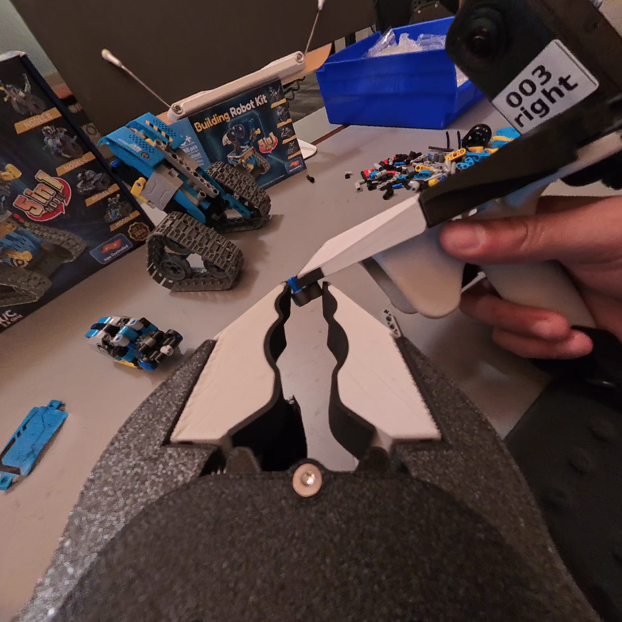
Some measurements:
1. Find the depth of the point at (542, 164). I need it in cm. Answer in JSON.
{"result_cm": 9.6}
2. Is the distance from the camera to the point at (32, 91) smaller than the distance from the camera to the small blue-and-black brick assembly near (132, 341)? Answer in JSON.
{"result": false}
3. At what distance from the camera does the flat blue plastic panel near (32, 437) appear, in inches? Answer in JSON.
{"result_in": 8.9}
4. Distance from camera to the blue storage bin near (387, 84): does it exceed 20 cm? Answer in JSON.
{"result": true}
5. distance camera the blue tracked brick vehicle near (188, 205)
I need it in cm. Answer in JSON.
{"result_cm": 28.0}
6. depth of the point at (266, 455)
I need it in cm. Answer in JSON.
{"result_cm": 17.7}
